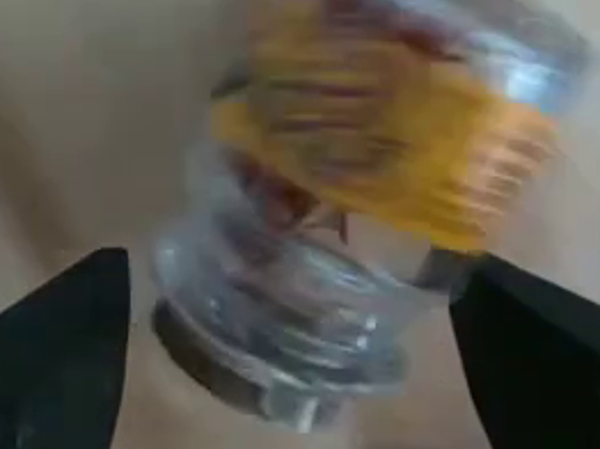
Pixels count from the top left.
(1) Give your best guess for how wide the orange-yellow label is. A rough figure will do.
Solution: 2 cm
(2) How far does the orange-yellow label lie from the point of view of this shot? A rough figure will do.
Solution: 9 cm
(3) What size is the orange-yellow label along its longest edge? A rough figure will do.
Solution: 4 cm
